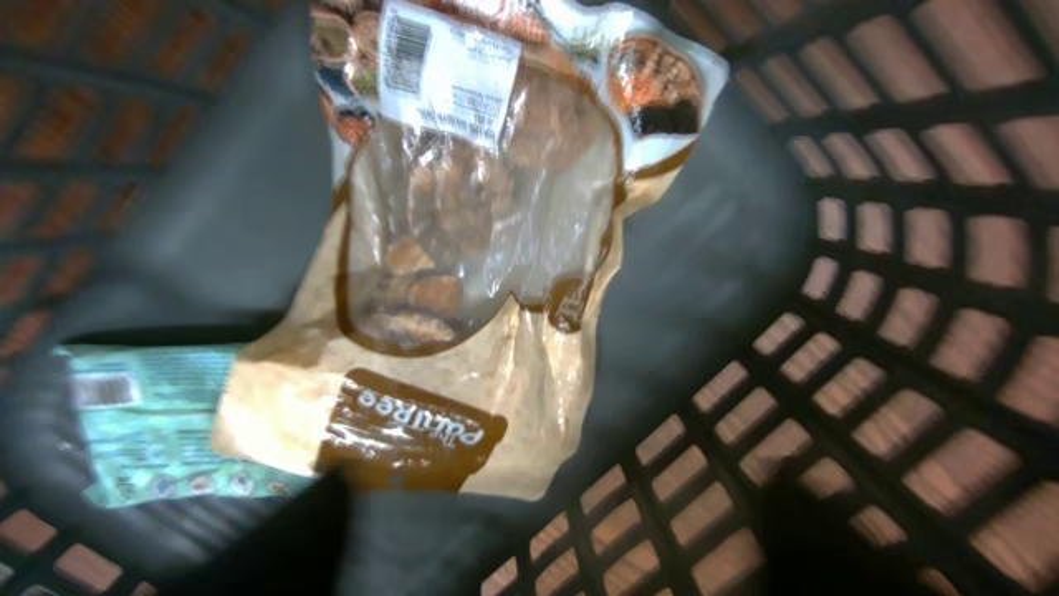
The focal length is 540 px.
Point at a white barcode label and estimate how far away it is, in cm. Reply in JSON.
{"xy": [105, 389], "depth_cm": 22.7}
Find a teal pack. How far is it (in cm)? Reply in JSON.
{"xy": [144, 389], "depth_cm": 22.8}
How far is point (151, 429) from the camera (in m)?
0.232
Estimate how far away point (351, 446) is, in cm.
21.3
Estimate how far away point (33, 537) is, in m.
0.249
